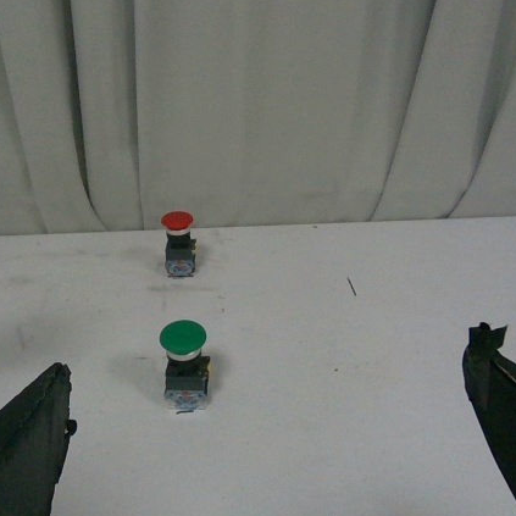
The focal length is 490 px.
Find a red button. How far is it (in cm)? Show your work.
Position in the image: (176, 220)
Endpoints: (161, 220), (192, 220)
Apparent size = 192 − 161 = 31 px
Real size ≈ 3.6 cm
Distance = focal length × real size / apparent size = 490 × 3.6 / 31 = 56.9 cm
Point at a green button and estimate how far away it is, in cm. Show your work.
Position in the image: (183, 336)
Endpoints: (160, 337), (205, 337)
Apparent size = 205 − 160 = 45 px
Real size ≈ 3.7 cm
Distance = focal length × real size / apparent size = 490 × 3.7 / 45 = 40.3 cm
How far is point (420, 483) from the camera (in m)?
0.36
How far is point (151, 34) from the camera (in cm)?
54.3
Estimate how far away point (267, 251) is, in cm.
65.3
